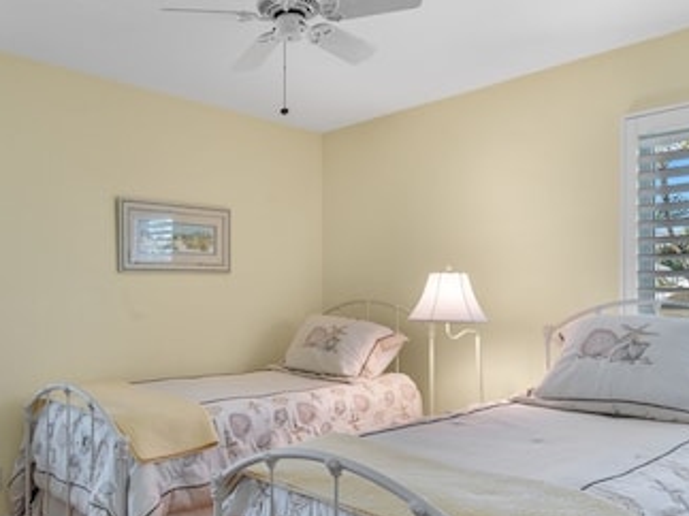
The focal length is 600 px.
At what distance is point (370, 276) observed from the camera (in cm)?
423

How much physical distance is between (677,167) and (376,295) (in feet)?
6.14

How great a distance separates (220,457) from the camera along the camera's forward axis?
246 centimetres

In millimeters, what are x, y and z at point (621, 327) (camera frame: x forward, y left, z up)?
(2591, -1100, -291)

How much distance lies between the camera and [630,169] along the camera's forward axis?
3.12m

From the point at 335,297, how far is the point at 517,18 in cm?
223

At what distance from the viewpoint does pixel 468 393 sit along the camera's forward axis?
144 inches

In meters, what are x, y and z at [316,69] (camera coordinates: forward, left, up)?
(3.33, 0.17, 1.00)

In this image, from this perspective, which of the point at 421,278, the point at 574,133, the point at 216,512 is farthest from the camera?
the point at 421,278

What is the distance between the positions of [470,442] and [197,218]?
7.73 feet

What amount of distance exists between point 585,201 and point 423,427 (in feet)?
5.57

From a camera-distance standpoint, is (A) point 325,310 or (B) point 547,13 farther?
(A) point 325,310

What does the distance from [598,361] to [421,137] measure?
1.95m

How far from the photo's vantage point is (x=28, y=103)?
301 cm

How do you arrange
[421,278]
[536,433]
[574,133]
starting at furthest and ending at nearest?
[421,278], [574,133], [536,433]

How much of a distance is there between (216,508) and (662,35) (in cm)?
287

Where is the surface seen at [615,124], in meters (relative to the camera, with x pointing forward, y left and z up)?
(3.20, -1.30, 0.64)

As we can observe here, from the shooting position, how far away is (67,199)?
3.12 meters

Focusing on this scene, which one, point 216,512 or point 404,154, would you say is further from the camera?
point 404,154

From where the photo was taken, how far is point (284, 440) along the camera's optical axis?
109 inches

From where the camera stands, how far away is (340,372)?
3.45m

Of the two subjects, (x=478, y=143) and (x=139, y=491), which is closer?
(x=139, y=491)

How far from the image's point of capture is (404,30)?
2909 mm
